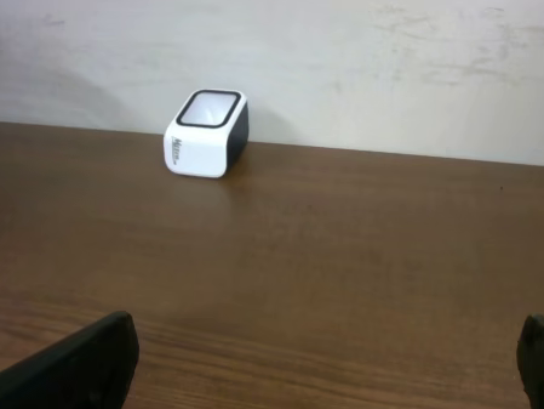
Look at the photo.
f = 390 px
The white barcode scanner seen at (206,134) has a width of 11.6 cm.
